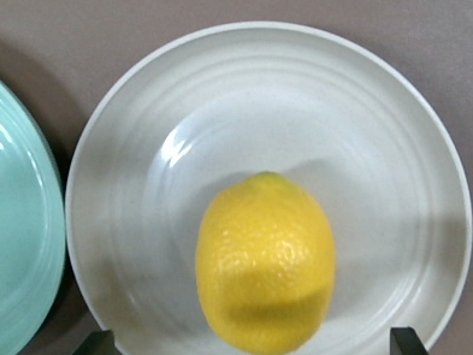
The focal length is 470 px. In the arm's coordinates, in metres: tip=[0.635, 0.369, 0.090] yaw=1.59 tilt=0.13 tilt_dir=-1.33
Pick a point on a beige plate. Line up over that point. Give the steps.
Beige plate: pixel (259, 43)
Spot straight below the gripper: (264, 306)
Error right in the picture ≈ -0.008 m
Error up in the picture ≈ 0.107 m
Picture right, in the arm's axes = (cos(yaw), sin(yaw)) = (cos(1.59), sin(1.59)) = (-0.019, 1.000)
Picture up, in the arm's axes = (-sin(yaw), cos(yaw)) = (-1.000, -0.019)
Move = error right · picture right + error up · picture up = -0.008 · (-0.019, 1.000) + 0.107 · (-1.000, -0.019) = (-0.107, -0.010) m
New position = tip + move = (0.635, 0.369) + (-0.107, -0.010) = (0.528, 0.359) m
Length of the move = √((-0.107)² + (-0.010)²) = 0.107 m
Lined up before moving (within 0.02 m)? 0.107 ≥ 0.02, so no
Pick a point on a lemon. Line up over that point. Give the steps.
Lemon: pixel (266, 262)
Spot straight below the gripper: (264, 306)
Error right in the picture ≈ 0.001 m
Error up in the picture ≈ 0.018 m
Picture right, in the arm's axes = (cos(yaw), sin(yaw)) = (cos(1.59), sin(1.59)) = (-0.019, 1.000)
Picture up, in the arm's axes = (-sin(yaw), cos(yaw)) = (-1.000, -0.019)
Move = error right · picture right + error up · picture up = 0.001 · (-0.019, 1.000) + 0.018 · (-1.000, -0.019) = (-0.018, 0.001) m
New position = tip + move = (0.635, 0.369) + (-0.018, 0.001) = (0.617, 0.370) m
Length of the move = √((-0.018)² + 0.001²) = 0.018 m
Lined up before moving (within 0.02 m)? 0.018 < 0.02, so yes
